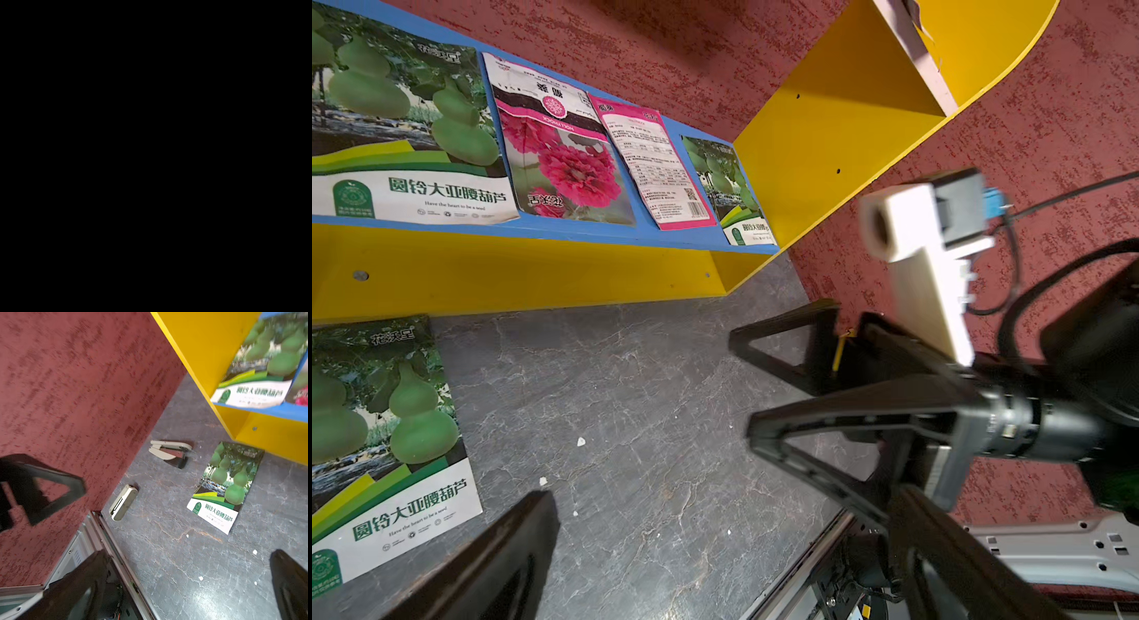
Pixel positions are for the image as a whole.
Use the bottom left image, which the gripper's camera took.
> I'd like the distance from the camera to the stapler located at (171, 452).
approx. 0.484 m
> Which has more distance from the camera: the spot at (8, 380) or the bag located at (227, 485)?
the spot at (8, 380)
> How far does the camera sit from the spot at (236, 600)?
approx. 0.274 m
> Is the spot at (241, 448) further away from the camera than the spot at (37, 435)? (yes/no)
no
